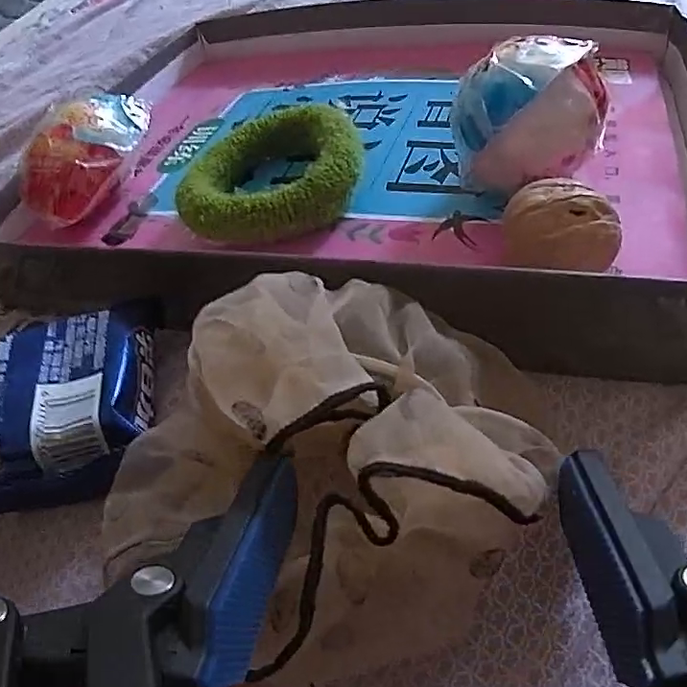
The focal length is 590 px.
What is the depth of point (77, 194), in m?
0.21
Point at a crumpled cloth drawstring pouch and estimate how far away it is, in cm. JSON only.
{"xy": [341, 438], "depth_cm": 10.7}
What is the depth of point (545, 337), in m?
0.15
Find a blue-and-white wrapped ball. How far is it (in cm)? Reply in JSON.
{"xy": [532, 116], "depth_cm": 17.1}
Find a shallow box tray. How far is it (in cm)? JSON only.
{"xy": [627, 334], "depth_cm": 14.4}
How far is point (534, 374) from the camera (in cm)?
16.0
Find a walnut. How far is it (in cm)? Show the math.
Pixel: (563, 221)
Endpoints: (501, 219), (622, 229)
Span in the image = √((622 - 501)² + (229 - 219)²) = 121 px
Physical span ≈ 3.4 cm
Distance = focal length · physical span / span in the image = 590 · 3.4 / 121 = 16.6 cm
